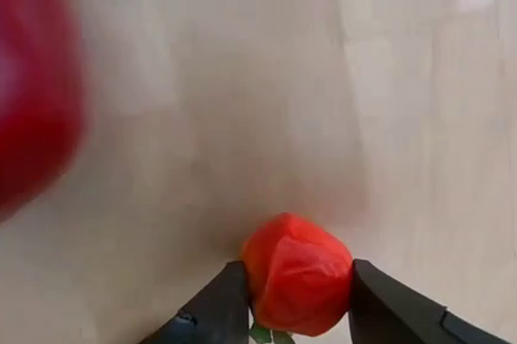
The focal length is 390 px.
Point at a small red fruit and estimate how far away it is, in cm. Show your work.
Location: (295, 274)
Endpoints: (291, 214), (306, 336)
Size in the image = √((306 − 291)² + (336 − 214)²) = 123 px
Actual size ≈ 3.3 cm
Distance = focal length × actual size / size in the image = 390 × 3.3 / 123 = 10.5 cm
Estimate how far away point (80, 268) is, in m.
0.13
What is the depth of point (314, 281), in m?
0.10
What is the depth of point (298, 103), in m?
0.12
